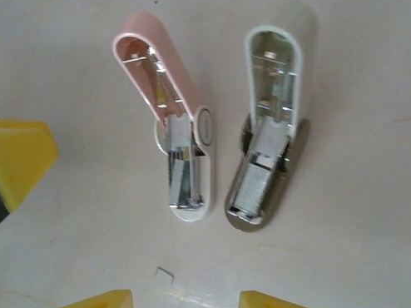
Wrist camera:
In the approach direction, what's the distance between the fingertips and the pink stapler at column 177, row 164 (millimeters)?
Still 103 mm.
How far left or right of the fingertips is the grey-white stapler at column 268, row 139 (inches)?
For the grey-white stapler at column 268, row 139: 1.6 in right.
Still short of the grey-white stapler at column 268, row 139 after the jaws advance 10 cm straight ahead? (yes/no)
No.
